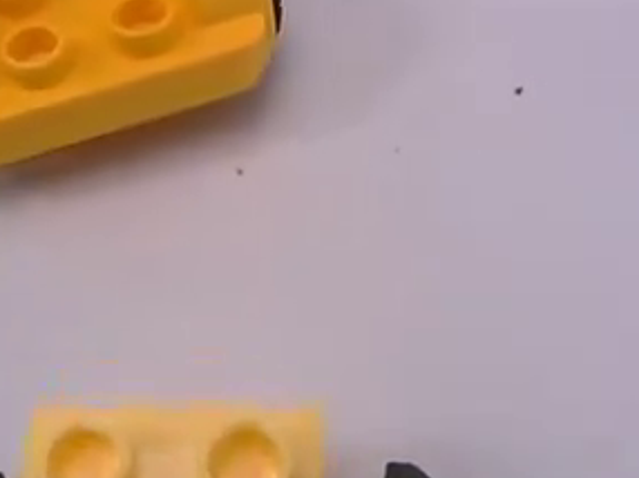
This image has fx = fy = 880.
Give the depth of the surface at (x=389, y=249) relative to the camera. -> 12.8 cm from the camera.
distance camera the surface at (x=153, y=3) -> 12.3 cm from the camera.
Which is further off, the surface at (x=296, y=97) or the surface at (x=351, y=407)? -> That's the surface at (x=296, y=97).
distance from camera to the surface at (x=447, y=371)? -> Roughly 11.8 cm.
How far away does the surface at (x=322, y=186) sit from the point where this was shot? -> Somewhere near 13.4 cm.
Estimate the distance between the camera and the surface at (x=199, y=443). -> 9.0 cm from the camera.
